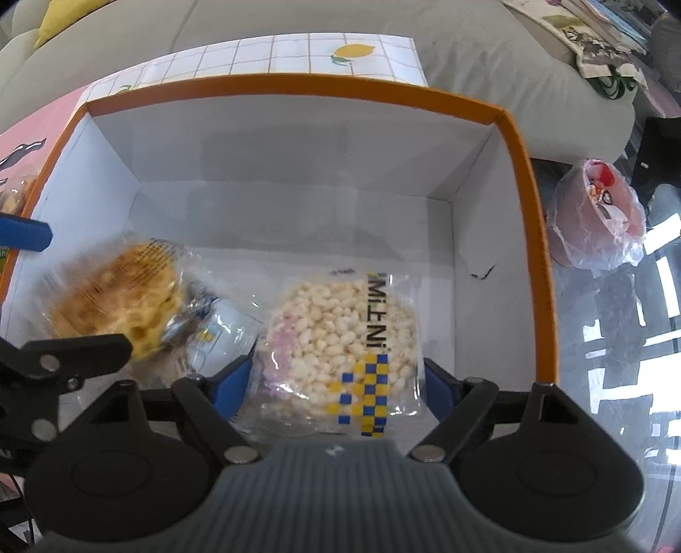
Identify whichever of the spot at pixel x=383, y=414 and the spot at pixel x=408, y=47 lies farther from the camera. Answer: The spot at pixel x=408, y=47.
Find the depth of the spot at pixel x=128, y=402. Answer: 6.9 centimetres.
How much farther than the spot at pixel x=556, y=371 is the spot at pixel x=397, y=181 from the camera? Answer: 12.1 centimetres.
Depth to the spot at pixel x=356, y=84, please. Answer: 15.0 centimetres.
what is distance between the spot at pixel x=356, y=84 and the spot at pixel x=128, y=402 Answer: 17.7 centimetres.
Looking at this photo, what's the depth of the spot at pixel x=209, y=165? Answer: 22.3 centimetres.
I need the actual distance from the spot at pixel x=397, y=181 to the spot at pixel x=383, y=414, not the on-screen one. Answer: 17.8 centimetres.
